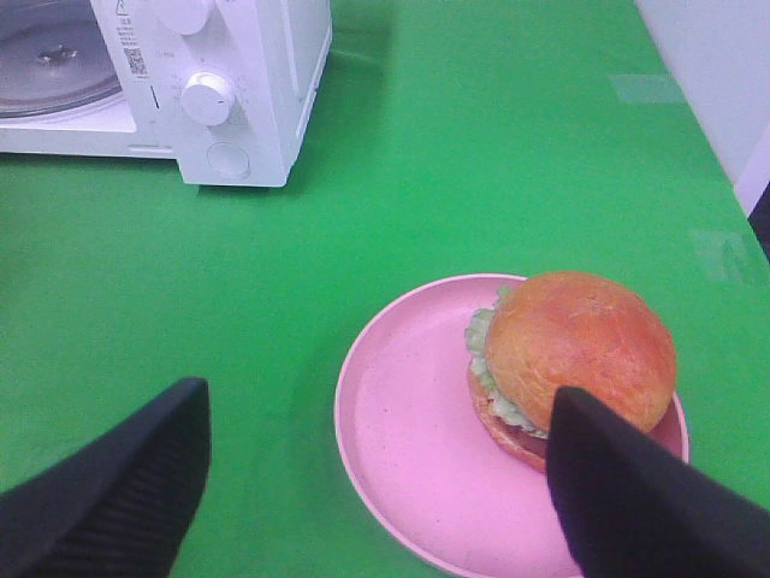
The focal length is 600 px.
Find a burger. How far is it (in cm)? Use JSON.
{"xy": [574, 349], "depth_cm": 30.3}
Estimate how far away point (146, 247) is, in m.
0.512
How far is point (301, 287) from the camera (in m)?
0.472
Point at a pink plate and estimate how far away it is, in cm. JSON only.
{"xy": [409, 435], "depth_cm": 38.2}
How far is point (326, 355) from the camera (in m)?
0.428
